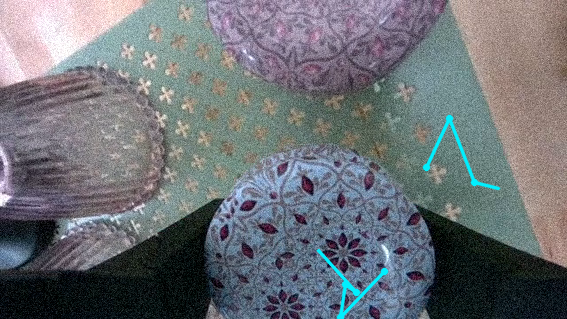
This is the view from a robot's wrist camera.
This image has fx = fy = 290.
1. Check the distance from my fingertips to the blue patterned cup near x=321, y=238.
Roughly 3.6cm
